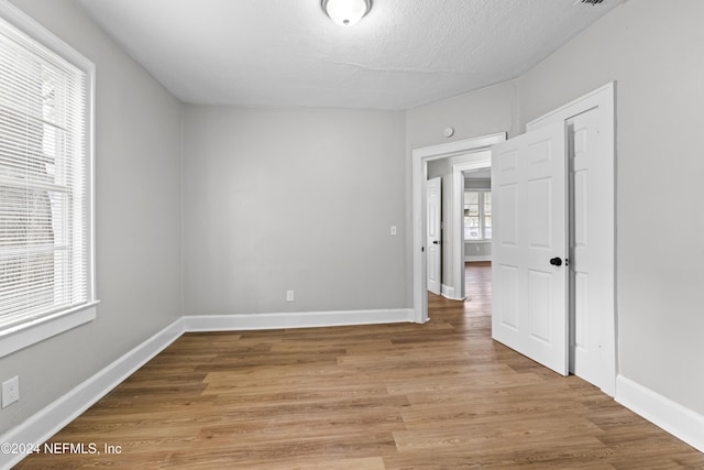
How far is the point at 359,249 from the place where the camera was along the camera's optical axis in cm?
382

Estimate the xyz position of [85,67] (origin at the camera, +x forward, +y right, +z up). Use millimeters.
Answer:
(2018, -1768, 1108)

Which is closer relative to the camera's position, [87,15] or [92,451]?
[92,451]

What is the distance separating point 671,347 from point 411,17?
260 centimetres

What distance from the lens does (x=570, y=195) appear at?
96.9 inches

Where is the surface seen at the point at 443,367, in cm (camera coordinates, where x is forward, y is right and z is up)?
(260, 78, -113)

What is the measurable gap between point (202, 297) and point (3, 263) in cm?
214

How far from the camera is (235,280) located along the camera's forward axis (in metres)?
3.65

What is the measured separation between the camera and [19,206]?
1.63 m

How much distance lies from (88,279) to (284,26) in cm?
221

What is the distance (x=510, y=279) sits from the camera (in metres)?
2.95

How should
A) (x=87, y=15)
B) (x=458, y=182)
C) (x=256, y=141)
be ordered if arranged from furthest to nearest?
(x=458, y=182)
(x=256, y=141)
(x=87, y=15)

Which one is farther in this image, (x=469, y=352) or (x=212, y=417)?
(x=469, y=352)

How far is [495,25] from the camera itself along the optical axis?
2.20m

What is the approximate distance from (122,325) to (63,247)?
845mm

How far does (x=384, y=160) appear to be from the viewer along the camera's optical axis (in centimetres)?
383

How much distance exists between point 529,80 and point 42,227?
3925mm

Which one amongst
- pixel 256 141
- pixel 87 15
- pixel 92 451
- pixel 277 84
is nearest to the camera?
pixel 92 451

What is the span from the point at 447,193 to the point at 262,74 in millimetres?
3547

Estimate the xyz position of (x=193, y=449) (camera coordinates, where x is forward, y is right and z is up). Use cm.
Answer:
(162, -85, -114)

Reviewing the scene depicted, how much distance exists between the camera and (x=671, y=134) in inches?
69.1

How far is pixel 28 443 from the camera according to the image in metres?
1.59

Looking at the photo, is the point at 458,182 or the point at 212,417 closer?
the point at 212,417
